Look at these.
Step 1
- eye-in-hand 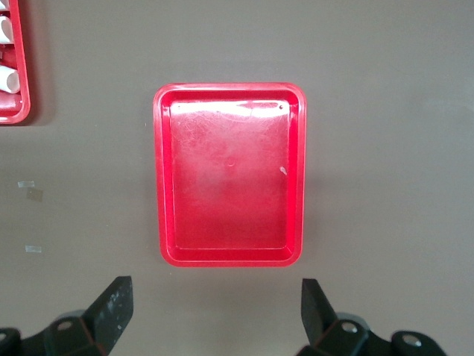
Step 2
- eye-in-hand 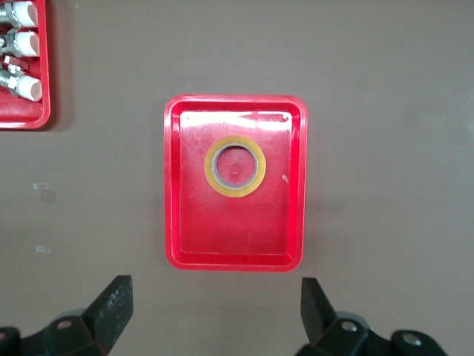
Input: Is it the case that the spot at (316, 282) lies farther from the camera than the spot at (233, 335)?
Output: no
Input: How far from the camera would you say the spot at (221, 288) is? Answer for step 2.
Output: approximately 0.593 meters
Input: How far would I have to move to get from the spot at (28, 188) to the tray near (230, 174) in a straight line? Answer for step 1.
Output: approximately 0.392 meters
